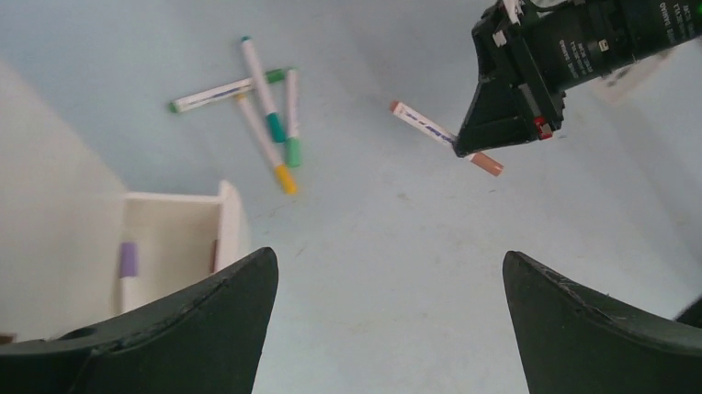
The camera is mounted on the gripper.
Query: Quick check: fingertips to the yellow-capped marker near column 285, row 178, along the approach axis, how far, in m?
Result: 0.199
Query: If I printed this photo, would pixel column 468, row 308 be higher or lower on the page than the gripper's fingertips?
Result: lower
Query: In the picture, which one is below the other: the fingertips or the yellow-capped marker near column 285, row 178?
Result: the fingertips
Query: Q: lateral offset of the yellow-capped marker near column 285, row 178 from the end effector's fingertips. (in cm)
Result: 10.5 left
